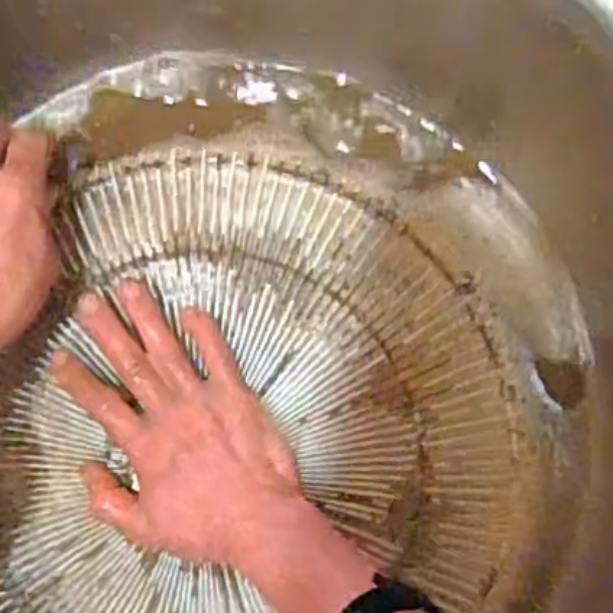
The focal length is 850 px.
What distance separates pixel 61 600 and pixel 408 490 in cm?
23.4

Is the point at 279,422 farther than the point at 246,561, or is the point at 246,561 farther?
the point at 279,422

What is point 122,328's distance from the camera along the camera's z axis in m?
0.513

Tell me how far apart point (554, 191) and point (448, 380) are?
133mm

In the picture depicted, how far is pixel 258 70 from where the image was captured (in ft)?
1.883

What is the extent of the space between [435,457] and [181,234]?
0.212 m

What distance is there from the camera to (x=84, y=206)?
548 millimetres

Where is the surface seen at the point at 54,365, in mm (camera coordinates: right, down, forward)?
(-156, 36, 519)

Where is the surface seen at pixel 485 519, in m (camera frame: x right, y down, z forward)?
(0.114, 0.137, 0.544)

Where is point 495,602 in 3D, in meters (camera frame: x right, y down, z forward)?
(0.122, 0.191, 0.541)

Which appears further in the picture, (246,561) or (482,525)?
(482,525)

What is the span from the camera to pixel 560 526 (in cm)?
55.6

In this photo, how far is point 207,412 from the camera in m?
0.504

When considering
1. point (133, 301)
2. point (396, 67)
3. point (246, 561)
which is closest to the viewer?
point (246, 561)

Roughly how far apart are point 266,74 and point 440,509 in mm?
299

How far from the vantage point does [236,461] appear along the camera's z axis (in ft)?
1.623

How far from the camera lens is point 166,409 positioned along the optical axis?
498 mm

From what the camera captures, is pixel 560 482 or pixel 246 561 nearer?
pixel 246 561

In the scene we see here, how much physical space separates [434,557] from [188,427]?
177 millimetres

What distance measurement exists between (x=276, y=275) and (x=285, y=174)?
0.221 feet

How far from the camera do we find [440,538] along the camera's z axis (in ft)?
1.752

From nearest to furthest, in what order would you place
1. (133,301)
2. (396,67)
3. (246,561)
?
1. (246,561)
2. (133,301)
3. (396,67)

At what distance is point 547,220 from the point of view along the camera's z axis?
566 mm
